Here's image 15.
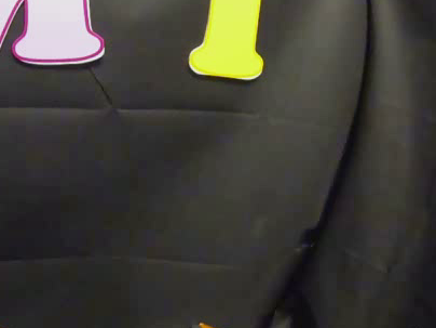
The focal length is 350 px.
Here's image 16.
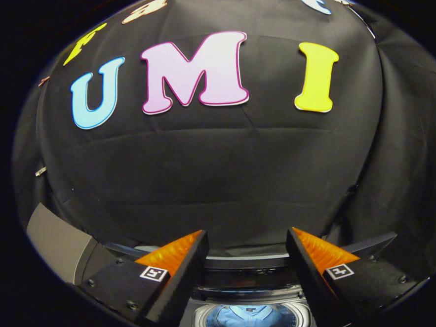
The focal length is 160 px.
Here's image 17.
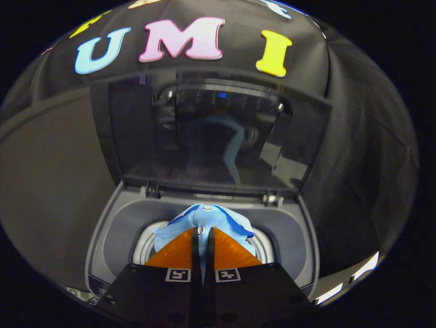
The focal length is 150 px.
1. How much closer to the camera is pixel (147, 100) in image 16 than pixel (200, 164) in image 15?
137 millimetres
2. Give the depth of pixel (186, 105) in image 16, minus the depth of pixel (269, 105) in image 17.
312 millimetres
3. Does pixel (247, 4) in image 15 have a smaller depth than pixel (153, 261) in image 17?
No
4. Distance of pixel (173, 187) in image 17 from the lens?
About 247 millimetres
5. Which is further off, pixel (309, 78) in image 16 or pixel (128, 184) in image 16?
Pixel (128, 184) in image 16
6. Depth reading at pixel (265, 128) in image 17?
About 211 millimetres
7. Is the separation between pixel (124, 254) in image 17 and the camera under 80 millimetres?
No
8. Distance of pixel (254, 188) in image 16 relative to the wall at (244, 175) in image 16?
About 80 millimetres
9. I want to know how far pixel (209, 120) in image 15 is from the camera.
About 612 millimetres
